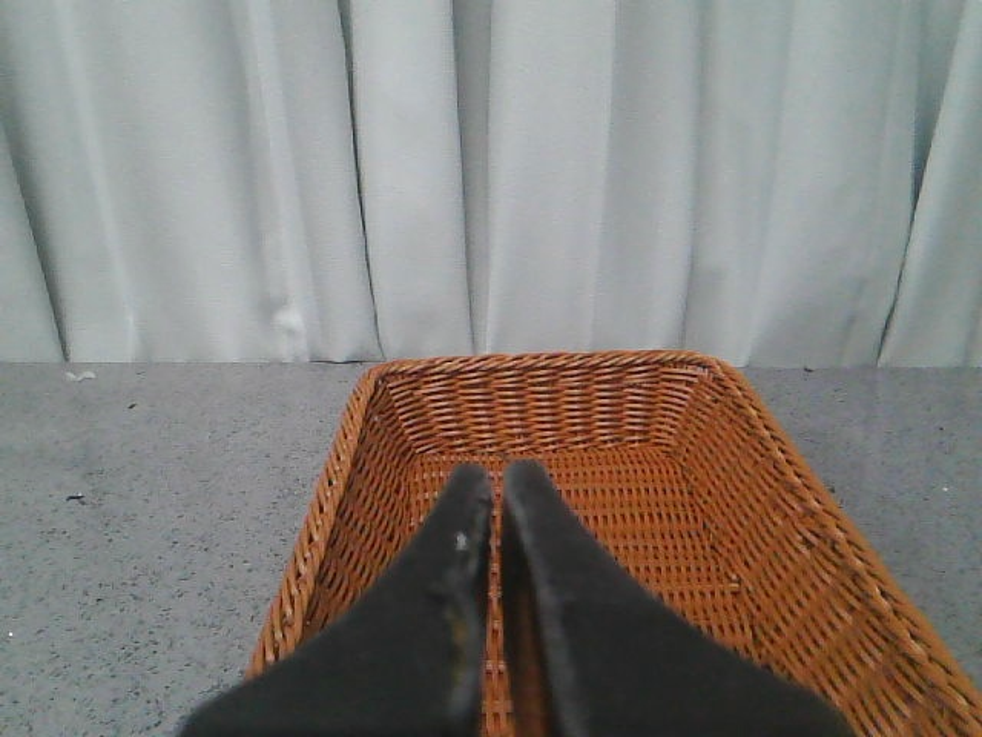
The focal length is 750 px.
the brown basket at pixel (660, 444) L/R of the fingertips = right
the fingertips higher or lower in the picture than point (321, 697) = higher
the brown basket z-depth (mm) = 505
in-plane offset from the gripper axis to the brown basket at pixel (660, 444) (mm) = 118 to the right; 171 down
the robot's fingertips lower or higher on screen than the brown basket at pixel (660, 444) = lower
